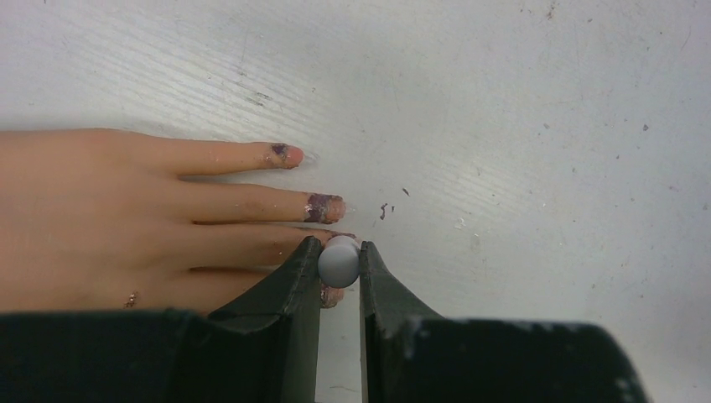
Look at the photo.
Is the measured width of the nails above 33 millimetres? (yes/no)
No
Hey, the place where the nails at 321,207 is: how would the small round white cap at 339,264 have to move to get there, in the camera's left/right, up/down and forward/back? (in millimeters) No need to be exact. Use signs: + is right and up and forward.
-10, +19, +39
